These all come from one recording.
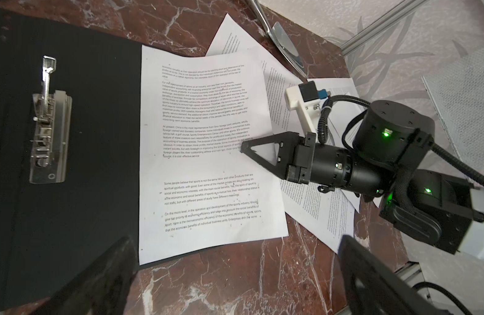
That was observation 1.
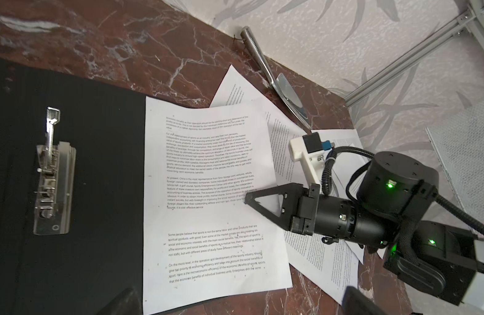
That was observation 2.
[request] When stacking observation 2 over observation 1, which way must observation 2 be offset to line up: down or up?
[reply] up
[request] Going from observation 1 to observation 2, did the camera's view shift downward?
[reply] no
